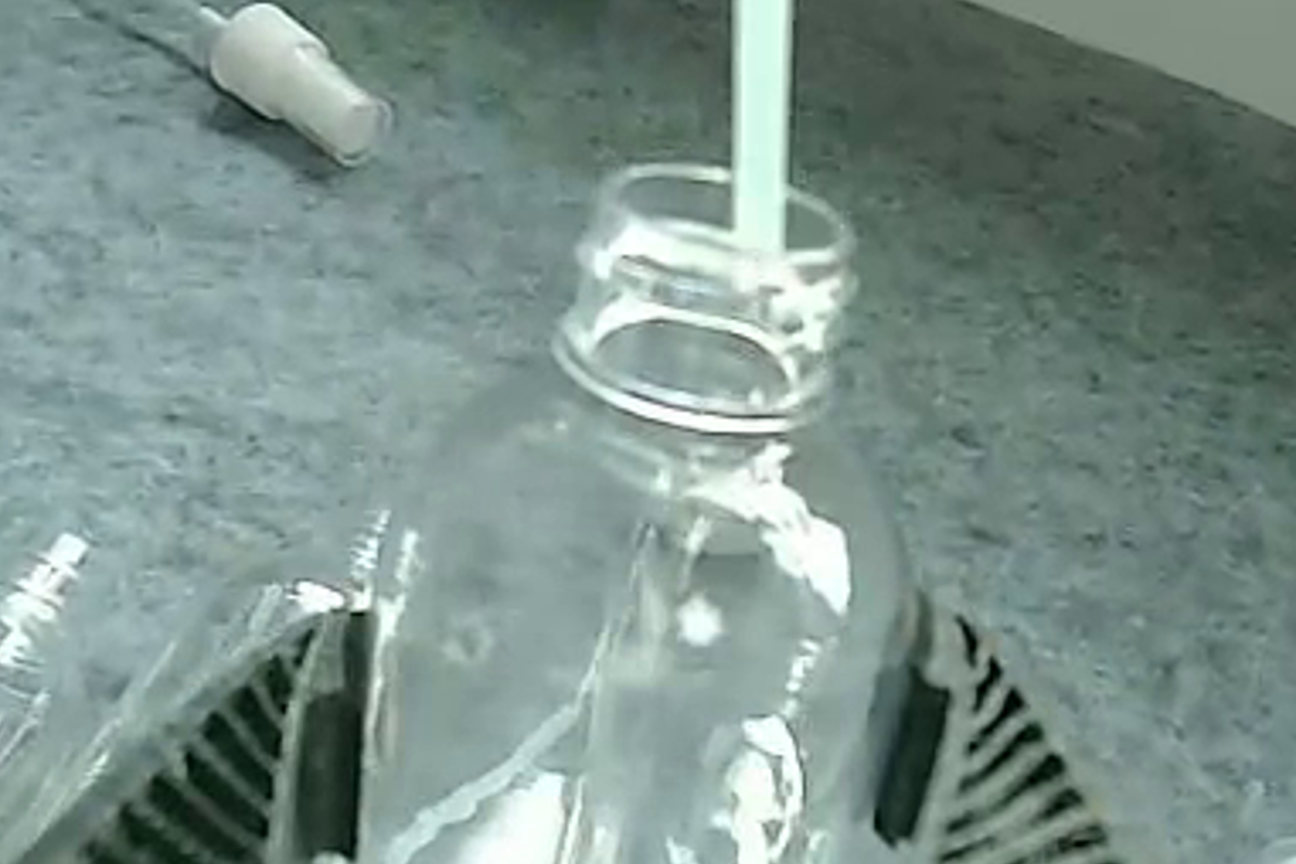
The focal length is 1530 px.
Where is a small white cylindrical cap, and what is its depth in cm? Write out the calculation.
Pixel: (270, 62)
Endpoints: (226, 28), (372, 144)
Size in pixels = √((372 - 226)² + (144 - 28)²) = 186 px
True size ≈ 4.3 cm
Distance = focal length · true size / size in pixels = 1530 · 4.3 / 186 = 35.4 cm
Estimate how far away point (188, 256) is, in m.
0.323
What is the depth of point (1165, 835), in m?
0.251
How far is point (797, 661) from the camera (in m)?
0.121
